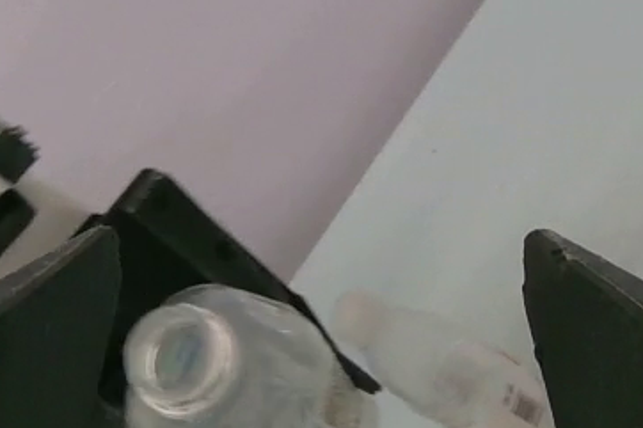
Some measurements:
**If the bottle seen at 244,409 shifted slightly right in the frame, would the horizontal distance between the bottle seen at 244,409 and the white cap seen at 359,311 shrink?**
Yes

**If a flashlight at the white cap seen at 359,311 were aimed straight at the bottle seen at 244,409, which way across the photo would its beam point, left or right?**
Left

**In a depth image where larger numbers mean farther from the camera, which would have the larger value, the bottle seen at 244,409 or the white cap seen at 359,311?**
The white cap

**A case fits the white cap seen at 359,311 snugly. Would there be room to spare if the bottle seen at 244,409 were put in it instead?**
No

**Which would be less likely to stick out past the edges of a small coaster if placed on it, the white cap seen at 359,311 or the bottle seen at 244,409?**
The white cap

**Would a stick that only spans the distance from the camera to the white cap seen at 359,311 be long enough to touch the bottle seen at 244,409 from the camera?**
Yes

